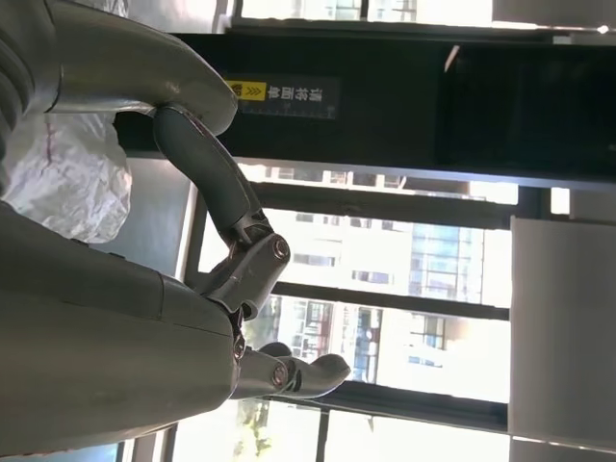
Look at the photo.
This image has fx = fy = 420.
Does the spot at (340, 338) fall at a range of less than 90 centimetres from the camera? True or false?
False
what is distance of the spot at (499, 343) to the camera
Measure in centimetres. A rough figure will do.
Approximately 198 centimetres
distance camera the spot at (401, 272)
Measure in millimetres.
Approximately 2148 millimetres
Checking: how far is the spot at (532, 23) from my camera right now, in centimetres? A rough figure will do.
Approximately 177 centimetres
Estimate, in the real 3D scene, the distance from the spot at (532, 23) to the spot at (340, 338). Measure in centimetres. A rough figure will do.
Approximately 165 centimetres
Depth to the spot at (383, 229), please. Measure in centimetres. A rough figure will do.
Approximately 221 centimetres
